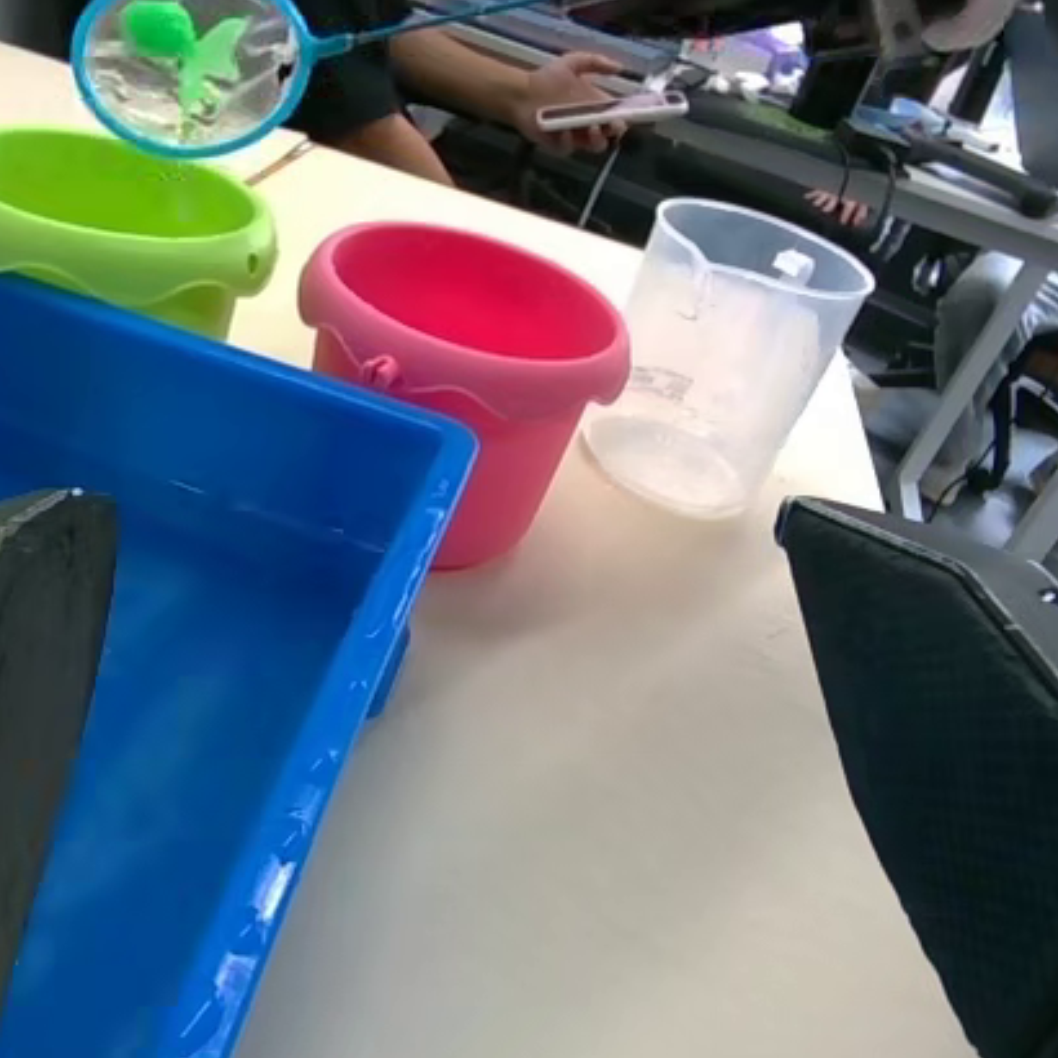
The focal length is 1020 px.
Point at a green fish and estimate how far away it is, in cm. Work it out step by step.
Pixel: (158, 29)
Edge pixels: (132, 47), (238, 72)
Span in pixels = √((238 - 132)² + (72 - 47)²) = 109 px
Real span ≈ 3.4 cm
Depth = focal length · real span / span in pixels = 1020 · 3.4 / 109 = 31.8 cm
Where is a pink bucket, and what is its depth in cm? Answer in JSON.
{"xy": [481, 321], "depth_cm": 39.8}
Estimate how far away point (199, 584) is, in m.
0.303
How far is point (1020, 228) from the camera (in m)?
1.088
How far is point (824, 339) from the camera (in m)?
0.396
